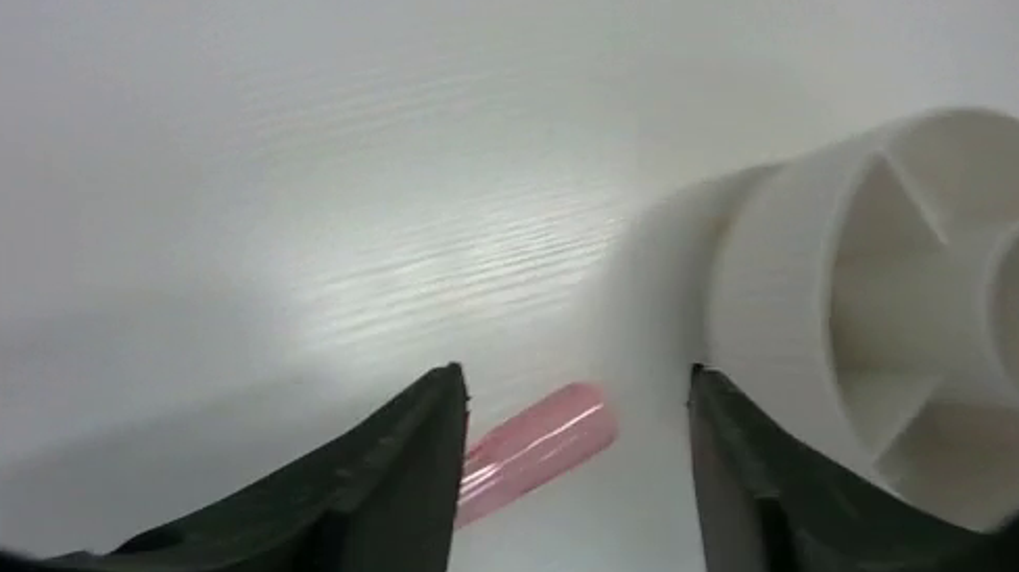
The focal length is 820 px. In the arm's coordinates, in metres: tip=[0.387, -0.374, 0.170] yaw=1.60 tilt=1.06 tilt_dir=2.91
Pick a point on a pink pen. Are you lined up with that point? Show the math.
Pink pen: at (541, 447)
Where the gripper would land if lowered vertically: (407, 393)
Error right in the picture ~ 0.049 m
Error up in the picture ~ -0.020 m
Picture right, in the arm's axes = (cos(yaw), sin(yaw)) = (cos(1.60), sin(1.60)) = (-0.029, 1.000)
Picture up, in the arm's axes = (-sin(yaw), cos(yaw)) = (-1.000, -0.029)
Move = error right * picture right + error up * picture up = 0.049 * (-0.029, 1.000) + (-0.020) * (-1.000, -0.029) = (0.019, 0.050) m
Goal = tip + move = (0.387, -0.374) + (0.019, 0.050) = (0.406, -0.324) m
Length of the move = sqrt(0.019**2 + 0.050**2) = 0.053 m
Lined up (within 0.02 m)? 0.053 >= 0.02, so no
